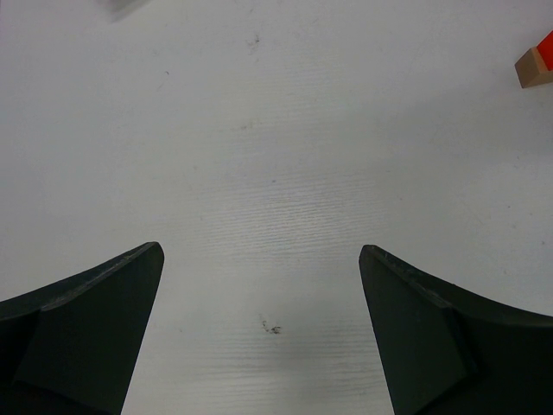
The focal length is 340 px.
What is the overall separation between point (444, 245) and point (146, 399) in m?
0.289

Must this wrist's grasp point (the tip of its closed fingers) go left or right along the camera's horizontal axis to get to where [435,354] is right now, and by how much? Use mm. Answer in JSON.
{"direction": "right", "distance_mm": 45}

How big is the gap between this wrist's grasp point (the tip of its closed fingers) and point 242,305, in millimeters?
160

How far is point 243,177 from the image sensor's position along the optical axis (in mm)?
312

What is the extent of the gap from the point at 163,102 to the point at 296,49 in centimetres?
14.1

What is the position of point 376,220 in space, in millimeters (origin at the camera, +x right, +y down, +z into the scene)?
(90, 6, 293)

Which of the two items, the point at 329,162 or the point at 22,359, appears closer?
the point at 22,359

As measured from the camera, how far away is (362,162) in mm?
302

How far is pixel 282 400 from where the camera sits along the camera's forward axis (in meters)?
0.279

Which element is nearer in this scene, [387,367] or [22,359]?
[22,359]

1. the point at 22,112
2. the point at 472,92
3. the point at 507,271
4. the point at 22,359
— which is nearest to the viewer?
the point at 22,359

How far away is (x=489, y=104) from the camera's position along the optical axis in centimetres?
29.6

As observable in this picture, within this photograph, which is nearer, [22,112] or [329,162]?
[329,162]

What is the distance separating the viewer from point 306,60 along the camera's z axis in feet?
1.059

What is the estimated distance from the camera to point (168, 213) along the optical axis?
1.035ft

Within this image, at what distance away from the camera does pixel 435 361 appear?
0.082 meters

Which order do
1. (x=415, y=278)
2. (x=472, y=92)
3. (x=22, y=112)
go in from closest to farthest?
1. (x=415, y=278)
2. (x=472, y=92)
3. (x=22, y=112)

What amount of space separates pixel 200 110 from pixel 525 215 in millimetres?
303

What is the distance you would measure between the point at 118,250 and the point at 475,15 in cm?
39.9

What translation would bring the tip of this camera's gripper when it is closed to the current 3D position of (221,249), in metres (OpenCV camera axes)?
(-0.040, 0.016, 0.155)

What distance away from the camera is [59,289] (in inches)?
3.58

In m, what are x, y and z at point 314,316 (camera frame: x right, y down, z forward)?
(0.035, 0.088, 0.286)

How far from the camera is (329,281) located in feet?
0.949

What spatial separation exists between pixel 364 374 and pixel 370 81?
0.258 metres

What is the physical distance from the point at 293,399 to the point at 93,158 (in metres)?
0.291

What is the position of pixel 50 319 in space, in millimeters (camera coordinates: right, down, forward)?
(-51, 24, 76)

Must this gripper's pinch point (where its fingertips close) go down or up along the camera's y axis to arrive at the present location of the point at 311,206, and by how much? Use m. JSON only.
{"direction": "up", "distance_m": 0.023}
